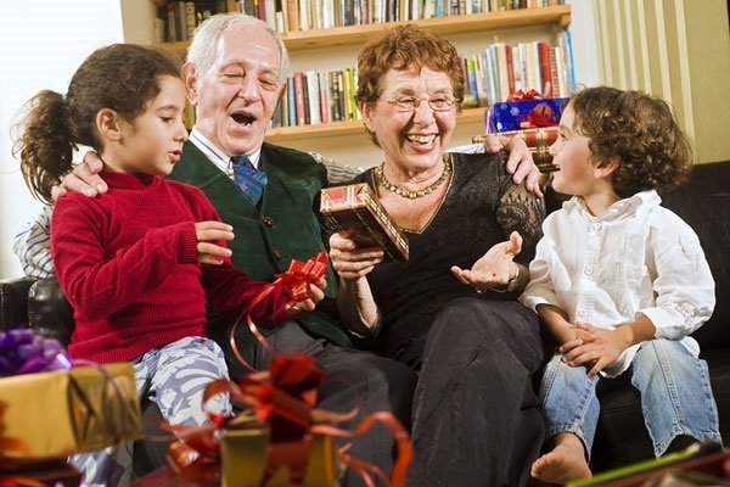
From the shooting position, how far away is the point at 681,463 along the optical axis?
2.95 feet

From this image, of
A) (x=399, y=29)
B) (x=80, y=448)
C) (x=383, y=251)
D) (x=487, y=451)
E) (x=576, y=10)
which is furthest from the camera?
(x=576, y=10)

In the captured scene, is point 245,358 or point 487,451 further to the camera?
point 245,358

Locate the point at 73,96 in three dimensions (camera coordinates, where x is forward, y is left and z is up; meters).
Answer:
(2.01, 0.56, 0.28)

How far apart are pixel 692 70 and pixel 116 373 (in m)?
2.55

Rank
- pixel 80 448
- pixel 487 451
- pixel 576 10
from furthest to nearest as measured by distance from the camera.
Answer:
pixel 576 10 → pixel 487 451 → pixel 80 448

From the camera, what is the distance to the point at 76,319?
78.7 inches

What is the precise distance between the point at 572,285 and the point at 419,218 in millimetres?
345

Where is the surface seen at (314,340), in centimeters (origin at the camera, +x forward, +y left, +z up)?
(204, 10, -19)

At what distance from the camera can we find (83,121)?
1989 mm

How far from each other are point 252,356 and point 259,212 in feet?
1.04

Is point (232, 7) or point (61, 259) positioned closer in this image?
point (61, 259)

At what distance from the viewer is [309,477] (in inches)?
35.7

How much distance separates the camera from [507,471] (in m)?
1.65

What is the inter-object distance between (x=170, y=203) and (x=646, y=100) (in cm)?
103

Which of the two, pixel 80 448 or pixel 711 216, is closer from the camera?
pixel 80 448

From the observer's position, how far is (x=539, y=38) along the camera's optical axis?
4.70 meters

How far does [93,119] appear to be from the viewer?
1.97 m

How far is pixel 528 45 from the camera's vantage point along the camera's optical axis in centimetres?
456

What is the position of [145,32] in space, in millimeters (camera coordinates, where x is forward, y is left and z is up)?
(4453, 933, 897)

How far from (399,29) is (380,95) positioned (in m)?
0.15

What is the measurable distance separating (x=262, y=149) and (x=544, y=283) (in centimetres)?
70

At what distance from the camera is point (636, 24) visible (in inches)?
142
